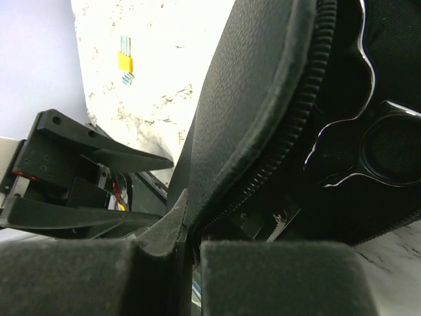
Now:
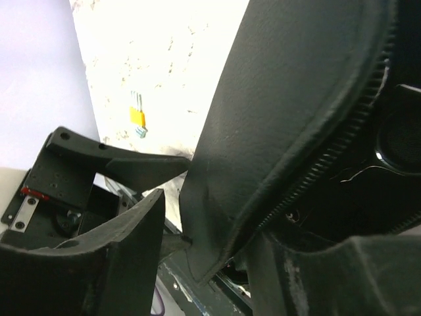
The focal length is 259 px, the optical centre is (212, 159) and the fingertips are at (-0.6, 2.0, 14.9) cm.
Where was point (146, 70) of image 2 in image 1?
[138, 10]
